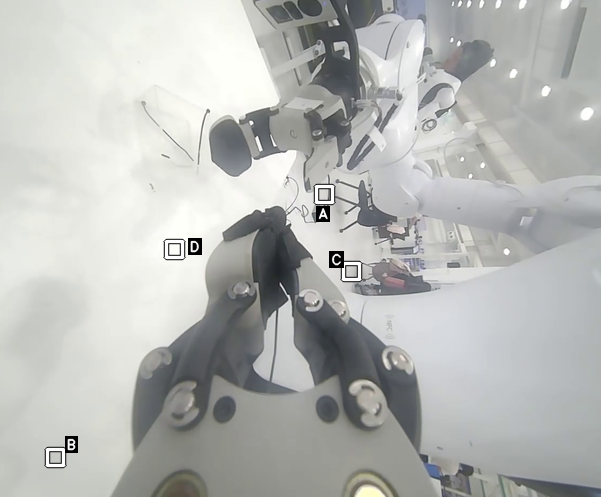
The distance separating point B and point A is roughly 276.0 centimeters.
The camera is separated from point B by 20.4 centimeters.
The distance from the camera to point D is 32.6 centimeters.
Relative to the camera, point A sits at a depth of 279.2 centimeters.
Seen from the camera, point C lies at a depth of 371.0 centimeters.
